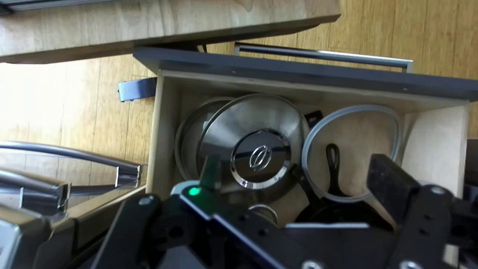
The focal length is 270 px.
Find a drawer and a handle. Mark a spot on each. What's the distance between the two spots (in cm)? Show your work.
Drawer: at (428, 99), depth ~ 54.1 cm
Handle: at (404, 64), depth ~ 50.5 cm
Gap across the image ~ 9.3 cm
Depth gap = 54.1 - 50.5 = 3.6 cm
Total distance = sqrt(gap across the image**2 + depth gap**2) = sqrt(9.3**2 + 3.6**2) = 10.0 cm
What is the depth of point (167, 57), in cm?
45.9
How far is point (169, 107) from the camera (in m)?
0.608
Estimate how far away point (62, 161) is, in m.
1.129
